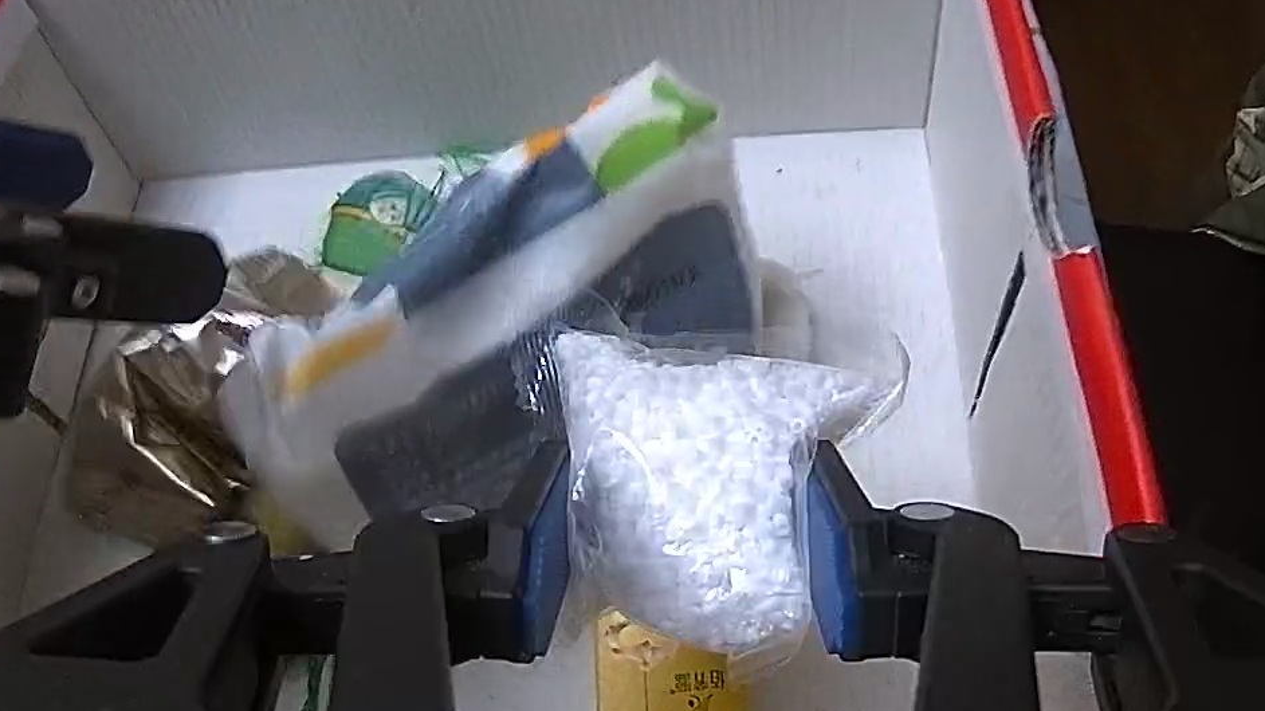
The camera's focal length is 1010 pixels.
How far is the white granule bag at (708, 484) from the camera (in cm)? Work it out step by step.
Physical size ≈ 4.3 cm
Edge pixels: (688, 643), (726, 355)
Size in pixels = √((726 - 688)² + (643 - 355)²) = 290 px
Distance from the camera = focal length × physical size / size in pixels = 1010 × 4.3 / 290 = 15.0 cm
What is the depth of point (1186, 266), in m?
0.614
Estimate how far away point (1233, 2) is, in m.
1.392
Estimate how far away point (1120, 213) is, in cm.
118.3
